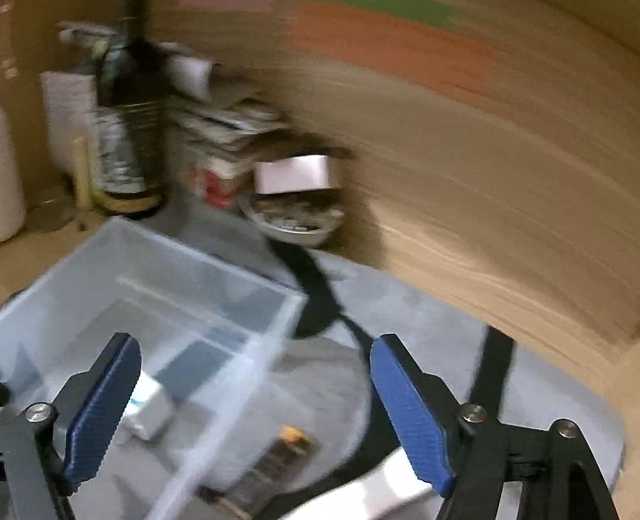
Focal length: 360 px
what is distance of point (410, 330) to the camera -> About 34.0 centimetres from the camera.
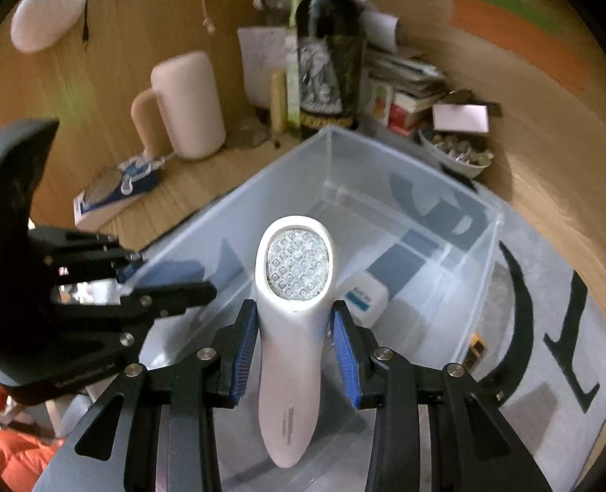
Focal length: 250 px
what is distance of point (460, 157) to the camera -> About 23.4 centimetres from the camera.
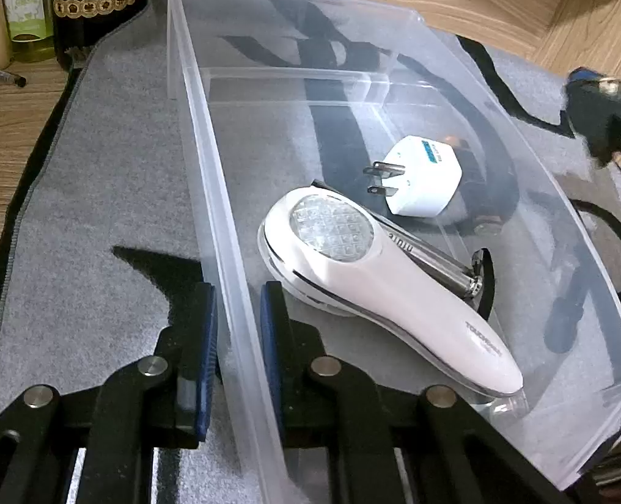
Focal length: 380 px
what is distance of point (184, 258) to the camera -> About 16.1 centimetres from the camera.
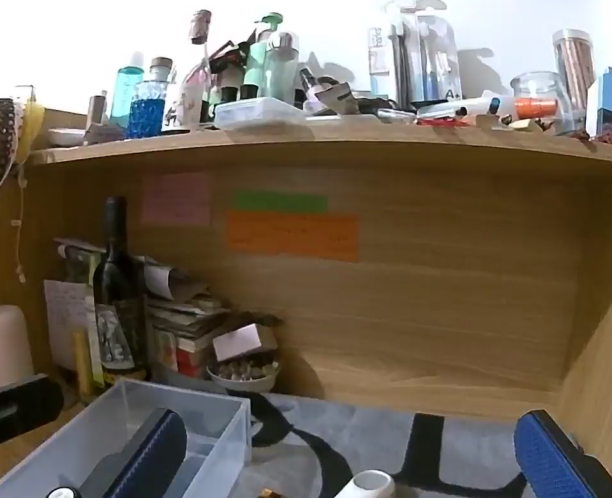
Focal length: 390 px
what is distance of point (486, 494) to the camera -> About 31.6 centimetres from the camera.
